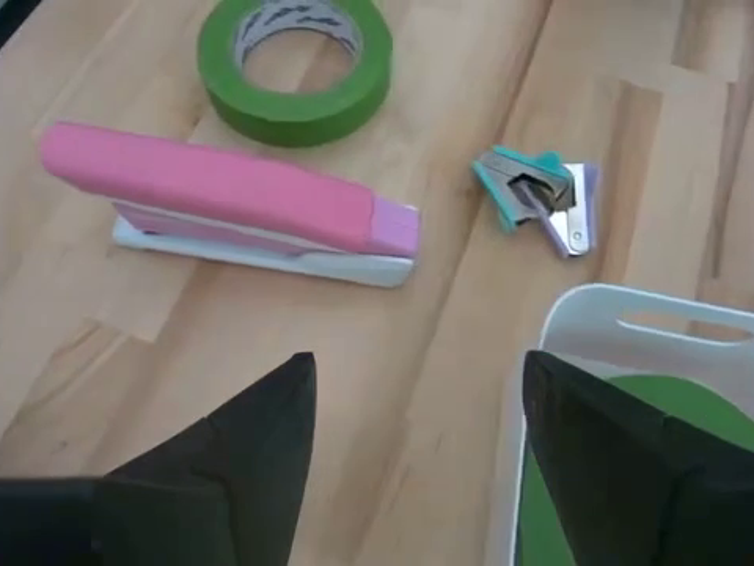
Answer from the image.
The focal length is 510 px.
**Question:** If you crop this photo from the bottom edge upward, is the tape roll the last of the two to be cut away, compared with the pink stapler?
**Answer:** yes

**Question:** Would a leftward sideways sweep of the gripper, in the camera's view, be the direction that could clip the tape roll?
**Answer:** yes

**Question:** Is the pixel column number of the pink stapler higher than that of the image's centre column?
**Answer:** no

